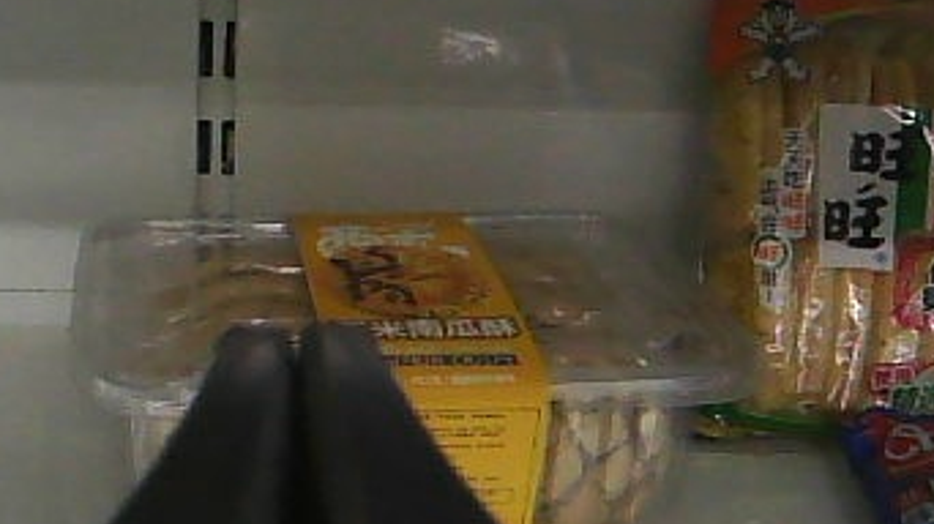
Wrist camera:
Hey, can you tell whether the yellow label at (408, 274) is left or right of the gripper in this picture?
right
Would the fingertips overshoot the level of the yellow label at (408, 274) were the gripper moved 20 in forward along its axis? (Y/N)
Y.
